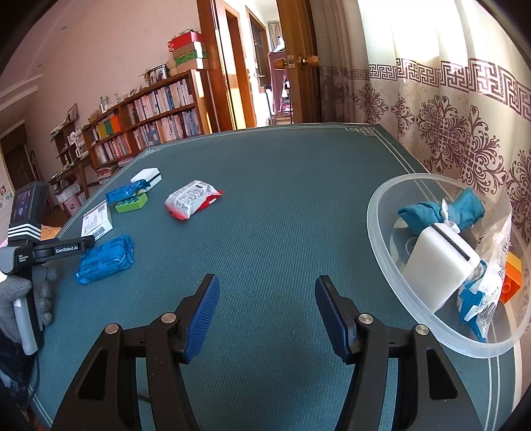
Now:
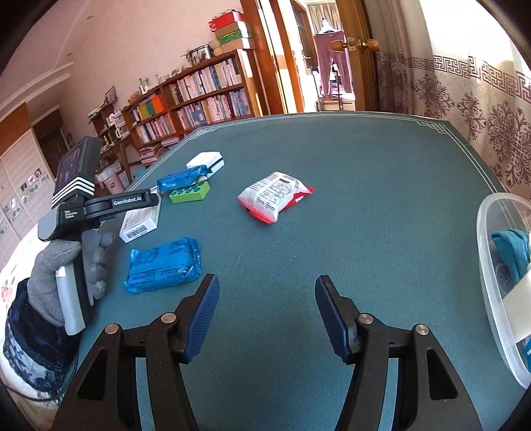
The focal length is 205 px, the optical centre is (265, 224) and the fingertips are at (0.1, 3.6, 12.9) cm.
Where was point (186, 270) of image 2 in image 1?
[119, 258]
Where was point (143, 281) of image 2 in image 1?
[90, 271]
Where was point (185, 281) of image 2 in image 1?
[120, 268]
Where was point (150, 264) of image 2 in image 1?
[95, 257]
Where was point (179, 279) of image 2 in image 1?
[114, 266]
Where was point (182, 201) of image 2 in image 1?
[125, 211]
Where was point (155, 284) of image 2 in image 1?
[98, 272]
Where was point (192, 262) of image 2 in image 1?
[125, 252]
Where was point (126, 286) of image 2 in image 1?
[77, 278]
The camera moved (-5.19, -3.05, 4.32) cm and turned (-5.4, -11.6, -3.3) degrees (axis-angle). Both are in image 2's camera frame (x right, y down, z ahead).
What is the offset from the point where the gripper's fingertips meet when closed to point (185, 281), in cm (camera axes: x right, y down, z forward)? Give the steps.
In image 1: (120, 268)
Lens distortion: too large to triangulate
Depth ≈ 17.8 cm
Right of the camera ≈ -7.6 cm
Down from the camera ≈ 5.4 cm
Offset = (right, down, depth) - fingertips = (-7.6, 5.4, 17.8) - (0.1, 3.6, 12.9) = (-7.7, 1.8, 4.9) cm
Would closing now pinch that exact spot? no
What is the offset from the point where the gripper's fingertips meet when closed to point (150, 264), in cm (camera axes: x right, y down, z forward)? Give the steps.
In image 1: (95, 257)
Lens distortion: too large to triangulate
Depth ≈ 18.7 cm
Right of the camera ≈ -12.1 cm
Down from the camera ≈ 4.2 cm
Offset = (right, down, depth) - fingertips = (-12.1, 4.2, 18.7) - (0.1, 3.6, 12.9) = (-12.2, 0.6, 5.8) cm
Would closing now pinch that exact spot? no
